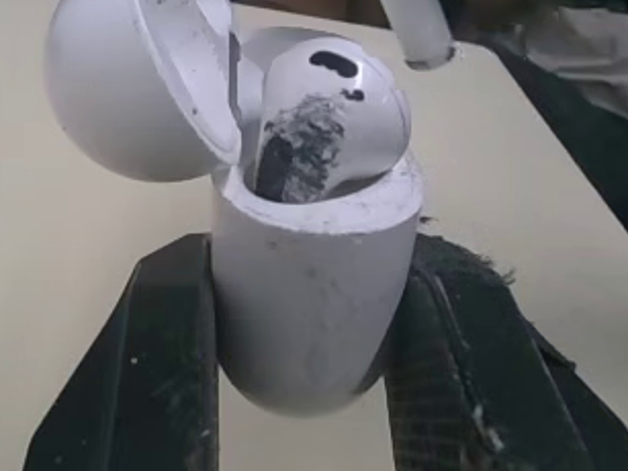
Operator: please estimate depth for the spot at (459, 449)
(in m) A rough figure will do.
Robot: 0.07
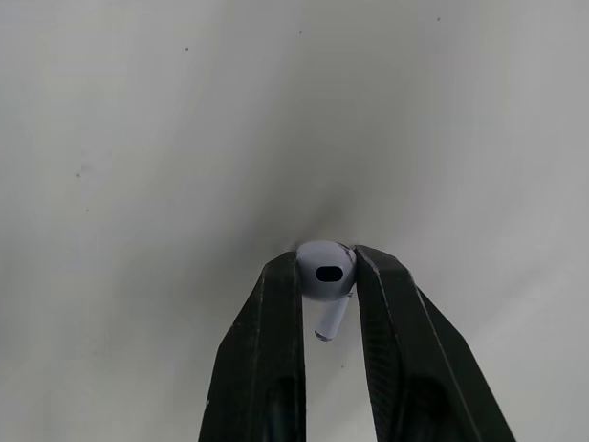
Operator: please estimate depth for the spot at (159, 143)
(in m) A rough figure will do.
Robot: 0.09
